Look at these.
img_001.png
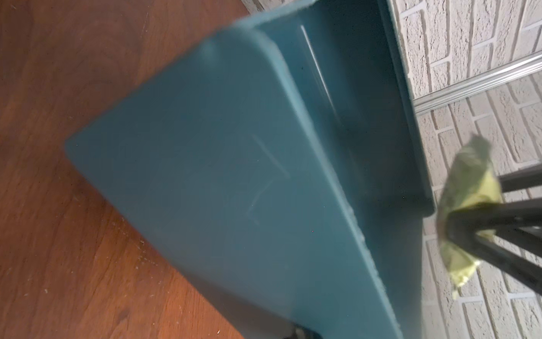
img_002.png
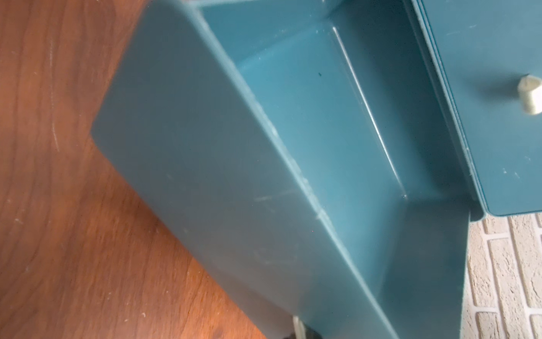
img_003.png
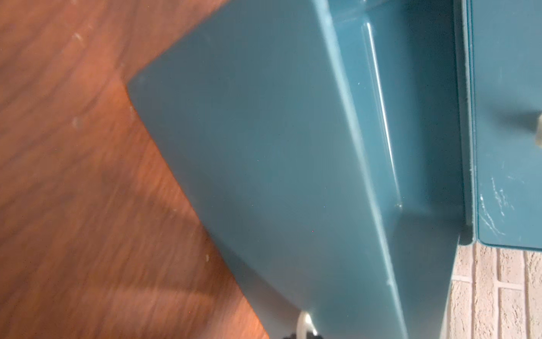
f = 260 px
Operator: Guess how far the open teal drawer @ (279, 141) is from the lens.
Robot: 6.1 cm
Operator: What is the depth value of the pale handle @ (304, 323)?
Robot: 8.3 cm
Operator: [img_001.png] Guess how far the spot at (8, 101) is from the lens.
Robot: 19.7 cm
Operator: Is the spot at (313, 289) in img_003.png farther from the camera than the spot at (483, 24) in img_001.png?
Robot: no
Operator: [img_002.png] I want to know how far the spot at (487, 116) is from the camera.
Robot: 14.6 cm
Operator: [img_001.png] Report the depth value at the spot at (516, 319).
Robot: 44.7 cm
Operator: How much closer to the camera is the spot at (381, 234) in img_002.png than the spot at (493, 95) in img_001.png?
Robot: 44.3 cm
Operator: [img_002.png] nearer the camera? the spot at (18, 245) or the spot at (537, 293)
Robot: the spot at (18, 245)
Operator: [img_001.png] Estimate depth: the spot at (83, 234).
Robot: 20.4 cm
